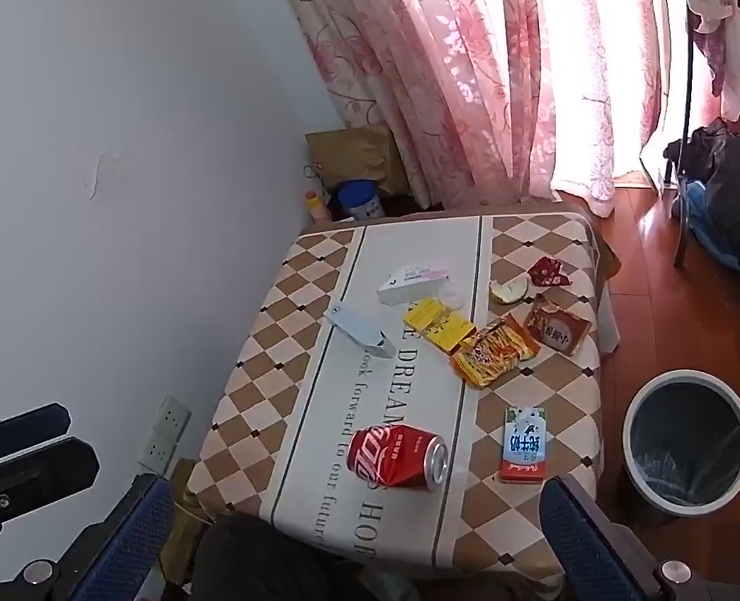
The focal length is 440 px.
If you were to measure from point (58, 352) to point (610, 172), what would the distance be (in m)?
1.47

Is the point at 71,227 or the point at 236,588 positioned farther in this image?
the point at 71,227

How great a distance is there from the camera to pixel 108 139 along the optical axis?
0.79 metres

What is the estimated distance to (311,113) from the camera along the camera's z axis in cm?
140.1

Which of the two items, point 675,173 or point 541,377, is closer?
point 541,377

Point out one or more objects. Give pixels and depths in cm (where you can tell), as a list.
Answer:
- dented red cola can (398, 457): 47.6 cm
- brown wrapper (556, 328): 53.6 cm
- low table (531, 530)
- small milk carton (525, 445): 44.0 cm
- waste bin (688, 442): 65.8 cm

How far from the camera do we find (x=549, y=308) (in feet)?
1.82

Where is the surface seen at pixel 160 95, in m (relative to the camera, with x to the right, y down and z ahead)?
(-0.506, -0.521, 0.908)

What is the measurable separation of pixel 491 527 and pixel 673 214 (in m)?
1.21

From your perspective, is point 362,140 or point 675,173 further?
point 362,140

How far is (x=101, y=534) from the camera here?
7.2 cm

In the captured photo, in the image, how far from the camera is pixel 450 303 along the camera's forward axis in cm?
65.1

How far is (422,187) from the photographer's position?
1.45 meters

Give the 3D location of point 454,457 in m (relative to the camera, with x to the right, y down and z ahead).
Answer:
(0.103, 0.186, 0.493)

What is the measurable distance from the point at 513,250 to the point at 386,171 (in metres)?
0.84

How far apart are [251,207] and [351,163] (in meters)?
0.40

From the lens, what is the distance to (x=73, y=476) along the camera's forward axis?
0.381ft

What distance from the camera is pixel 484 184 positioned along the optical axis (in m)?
1.27
